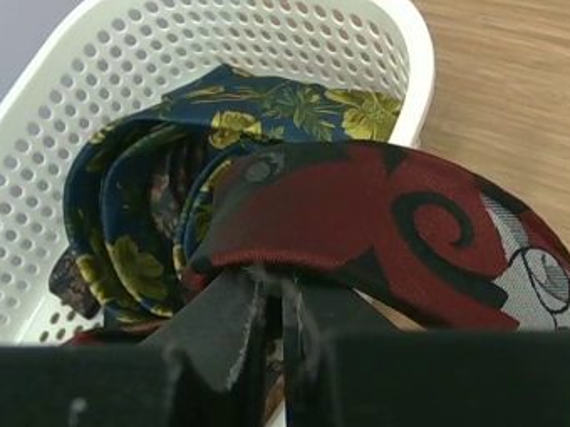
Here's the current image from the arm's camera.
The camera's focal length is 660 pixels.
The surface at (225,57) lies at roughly 40.8 centimetres from the camera.
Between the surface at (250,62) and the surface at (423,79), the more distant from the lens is the surface at (250,62).
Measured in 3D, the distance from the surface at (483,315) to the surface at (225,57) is 31.9 centimetres.
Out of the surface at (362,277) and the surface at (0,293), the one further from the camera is the surface at (0,293).
